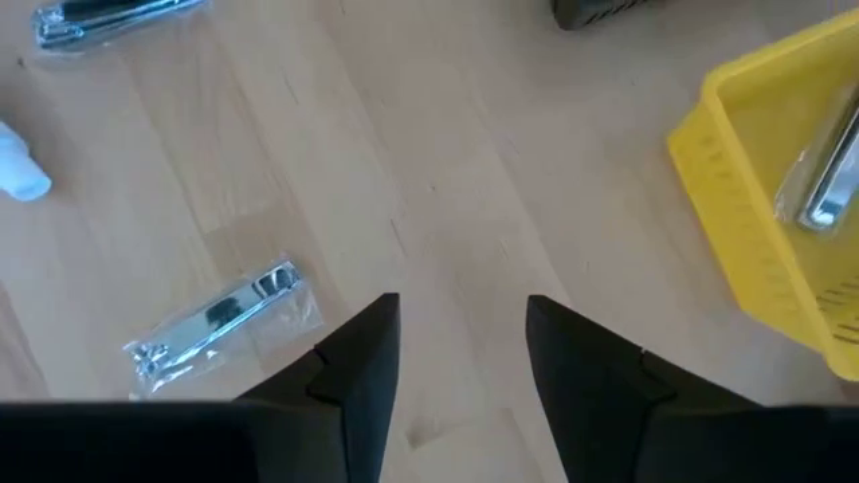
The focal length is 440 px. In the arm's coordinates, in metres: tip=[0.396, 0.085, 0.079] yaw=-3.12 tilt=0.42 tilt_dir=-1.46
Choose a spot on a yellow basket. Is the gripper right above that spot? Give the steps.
Yellow basket: pixel (741, 165)
Where the gripper would land: (458, 292)
Error right in the image ≈ 0.093 m
Error up in the image ≈ 0.046 m
Image right, in the arm's axes = (cos(yaw), sin(yaw)) = (cos(-3.12), sin(-3.12)) = (-1.000, -0.022)
Image up, in the arm's axes = (-sin(yaw), cos(yaw)) = (0.022, -1.000)
Move = error right × image right + error up × image up = 0.093 × (-1.000, -0.022) + 0.046 × (0.022, -1.000) = (-0.092, -0.048) m
Goal = tip + move = (0.396, 0.085) + (-0.092, -0.048) = (0.304, 0.037) m
Length of the move = √((-0.092)² + (-0.048)²) = 0.104 m
Lined up (within 0.02 m)? 0.104 ≥ 0.02, so no
